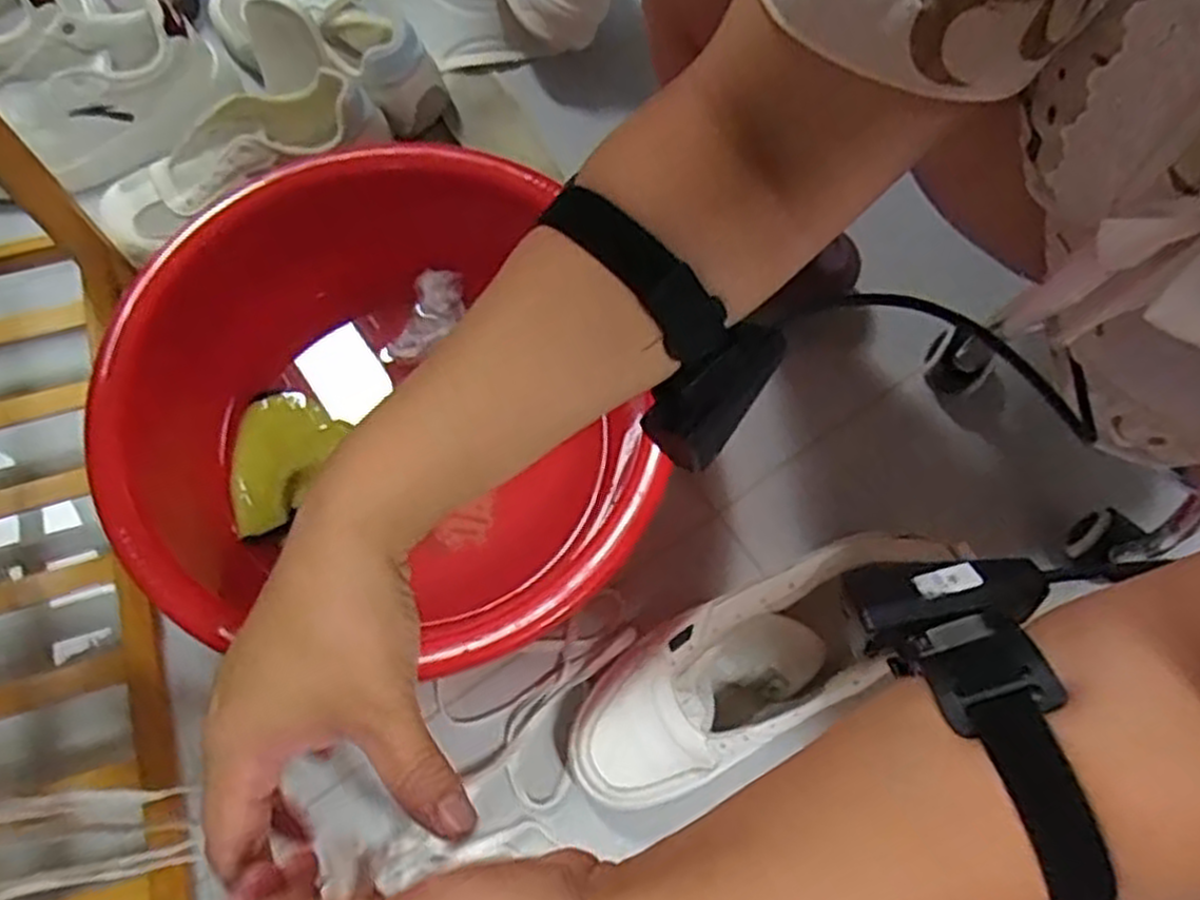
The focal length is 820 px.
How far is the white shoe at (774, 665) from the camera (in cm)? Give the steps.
Edges: (572, 777), (958, 548)
Actual size parallel to the image plane ≈ 31.1 cm
Apparent size = √((958 - 572)² + (777 - 548)²) = 449 px
Distance from the camera = focal length · actual size / apparent size = 820 · 31.1 / 449 = 56.8 cm
